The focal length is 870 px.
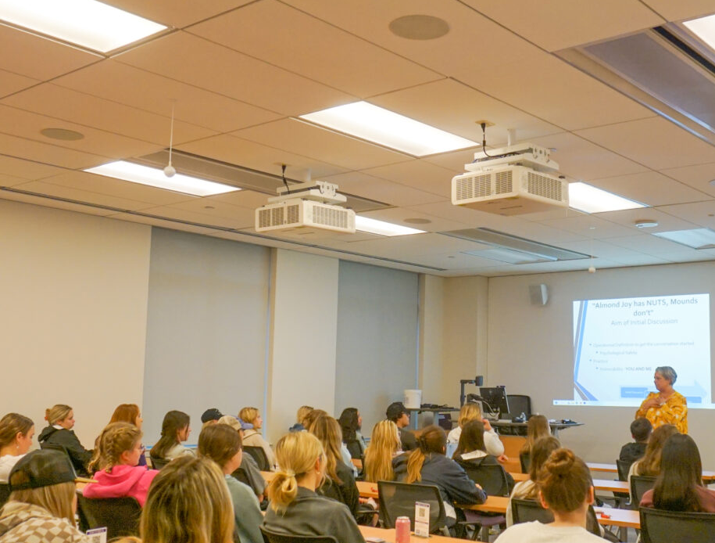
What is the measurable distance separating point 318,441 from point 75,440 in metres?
3.92

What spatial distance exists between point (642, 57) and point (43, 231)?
612 centimetres

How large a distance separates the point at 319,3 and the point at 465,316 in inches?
385

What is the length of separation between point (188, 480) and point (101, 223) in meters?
7.32

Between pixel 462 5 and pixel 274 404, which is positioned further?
pixel 274 404

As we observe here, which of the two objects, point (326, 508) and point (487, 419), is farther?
point (487, 419)

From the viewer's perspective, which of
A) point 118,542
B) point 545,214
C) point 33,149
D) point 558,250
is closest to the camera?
point 118,542

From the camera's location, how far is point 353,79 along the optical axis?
4.75 m

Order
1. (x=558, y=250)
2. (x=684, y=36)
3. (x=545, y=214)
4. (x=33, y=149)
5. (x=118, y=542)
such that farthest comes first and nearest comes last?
(x=558, y=250), (x=545, y=214), (x=33, y=149), (x=684, y=36), (x=118, y=542)

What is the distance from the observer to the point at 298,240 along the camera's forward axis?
33.7 feet

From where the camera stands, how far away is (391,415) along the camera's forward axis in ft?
33.3

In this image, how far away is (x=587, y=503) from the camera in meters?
3.01

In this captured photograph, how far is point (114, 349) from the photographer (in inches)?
358

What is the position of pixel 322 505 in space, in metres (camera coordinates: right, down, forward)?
(-0.14, 0.94, 3.49)

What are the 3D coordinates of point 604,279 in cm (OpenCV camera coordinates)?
(341, 12, 1208)

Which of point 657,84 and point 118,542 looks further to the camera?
point 657,84

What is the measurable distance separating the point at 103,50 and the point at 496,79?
2.05 metres

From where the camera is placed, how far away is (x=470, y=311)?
1317 centimetres

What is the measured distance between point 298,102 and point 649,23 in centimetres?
206

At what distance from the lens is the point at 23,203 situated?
8.39 metres

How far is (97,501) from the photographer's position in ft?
15.2

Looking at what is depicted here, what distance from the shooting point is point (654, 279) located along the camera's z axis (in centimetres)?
1162

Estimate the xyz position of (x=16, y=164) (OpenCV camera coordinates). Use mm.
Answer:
(-2664, -831, 6852)
